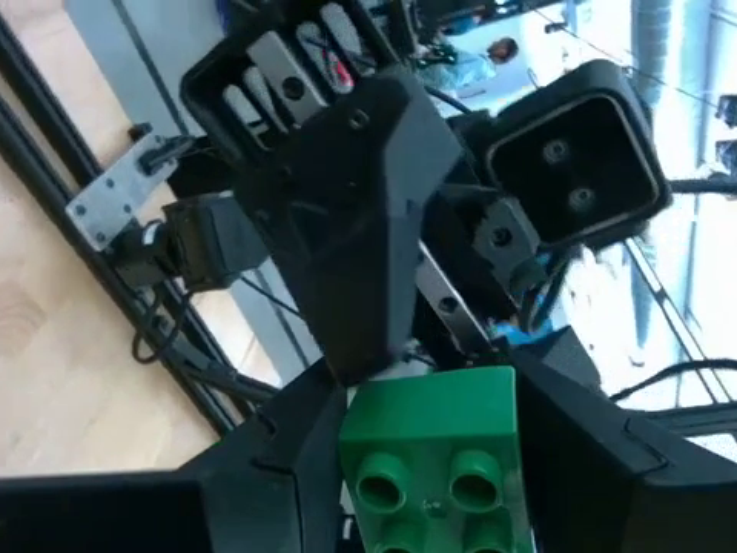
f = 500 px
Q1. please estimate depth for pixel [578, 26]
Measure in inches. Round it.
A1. 163 in from the camera.

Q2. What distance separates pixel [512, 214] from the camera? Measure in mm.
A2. About 166 mm from the camera.

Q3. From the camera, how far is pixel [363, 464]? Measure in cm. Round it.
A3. It's 8 cm away.

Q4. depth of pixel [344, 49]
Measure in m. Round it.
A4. Somewhere near 0.15 m.

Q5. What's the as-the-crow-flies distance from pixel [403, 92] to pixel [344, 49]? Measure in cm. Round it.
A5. Somewhere around 3 cm.

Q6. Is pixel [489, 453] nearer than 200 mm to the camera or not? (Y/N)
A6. Y

